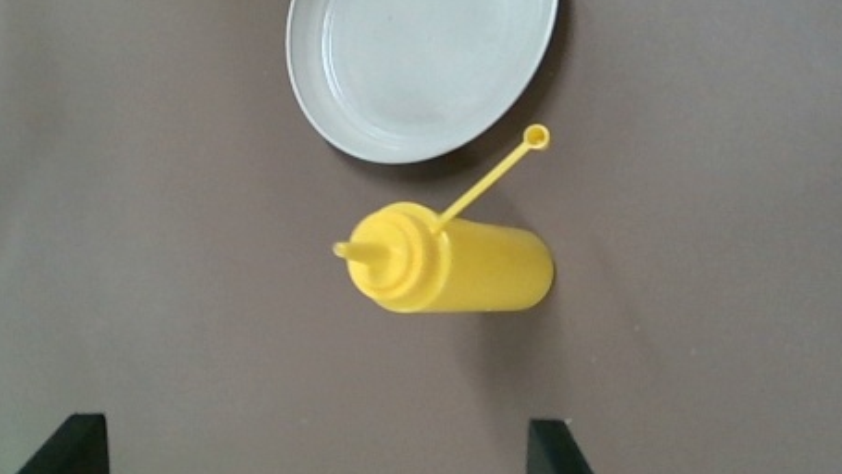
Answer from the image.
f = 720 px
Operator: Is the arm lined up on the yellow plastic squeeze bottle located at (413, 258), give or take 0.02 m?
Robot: No.
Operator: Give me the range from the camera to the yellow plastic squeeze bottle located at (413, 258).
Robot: 0.298 m.
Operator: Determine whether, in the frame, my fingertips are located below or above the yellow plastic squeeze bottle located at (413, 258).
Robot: Below.
